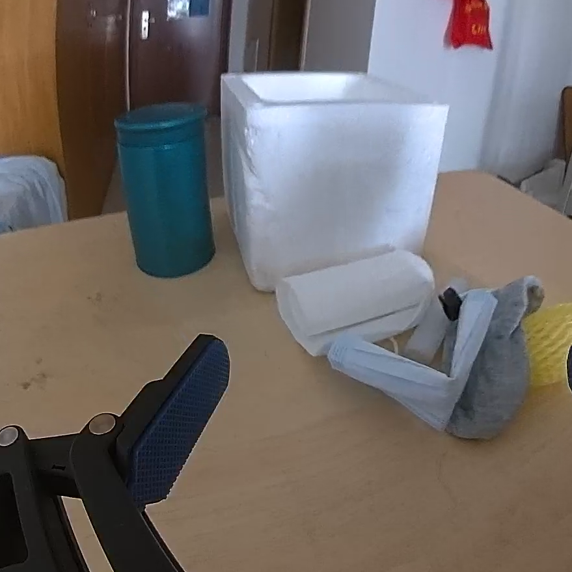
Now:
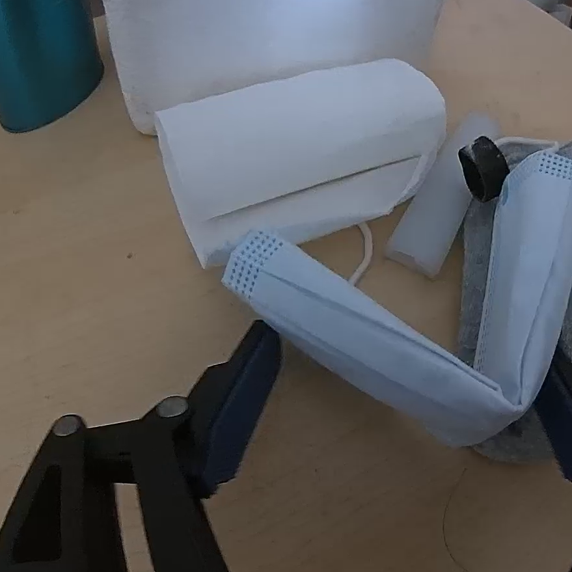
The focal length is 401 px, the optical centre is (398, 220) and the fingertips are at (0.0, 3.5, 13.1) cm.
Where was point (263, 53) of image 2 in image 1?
[332, 248]
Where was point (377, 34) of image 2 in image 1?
[392, 234]
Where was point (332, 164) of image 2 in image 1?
[374, 308]
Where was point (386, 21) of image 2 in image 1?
[396, 227]
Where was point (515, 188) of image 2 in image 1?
[459, 310]
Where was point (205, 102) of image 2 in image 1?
[309, 276]
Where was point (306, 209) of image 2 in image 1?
[362, 331]
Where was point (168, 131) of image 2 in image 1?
[296, 289]
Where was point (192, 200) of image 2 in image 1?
[307, 324]
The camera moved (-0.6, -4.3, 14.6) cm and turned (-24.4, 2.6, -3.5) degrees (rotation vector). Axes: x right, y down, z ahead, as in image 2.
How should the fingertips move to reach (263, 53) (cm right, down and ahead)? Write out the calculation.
In image 1: (332, 248)
Lens distortion: too large to triangulate
Depth ≈ 16.6 cm
Right of the camera ≈ -6.2 cm
Down from the camera ≈ -7.7 cm
Offset = (right, down, depth) - fingertips = (-6.2, -7.7, 16.6) - (0.0, 3.5, 13.1) = (-6.2, -11.2, 3.5) cm
Is that point where the fingertips would close? no
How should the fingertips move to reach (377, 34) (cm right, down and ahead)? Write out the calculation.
In image 1: (392, 234)
Lens distortion: too large to triangulate
Depth ≈ 19.1 cm
Right of the camera ≈ -1.1 cm
Down from the camera ≈ -9.6 cm
Offset = (right, down, depth) - fingertips = (-1.1, -9.6, 19.1) - (0.0, 3.5, 13.1) = (-1.1, -13.1, 6.0) cm
Is that point where the fingertips would close? no
